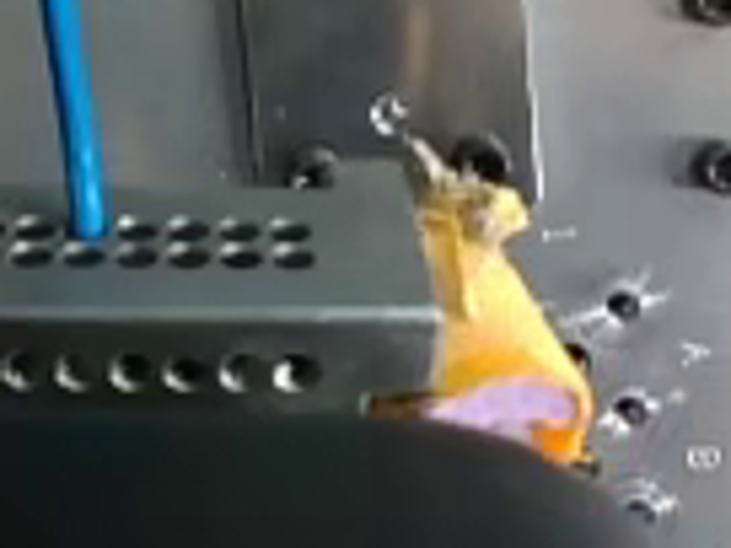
**Quick one: depth of the spot at 642,292?**
Close to 32.4cm.

**How far into the scene is the spot at 411,88, counting from the camera?**
Depth: 30.8cm.

**How far off is the spot at 712,99 from whoever took this picture?**
The depth is 31.5cm.

**Report the point-to-point distance between the spot at 712,99 and the spot at 626,496.**
About 8.0cm, straight-line.

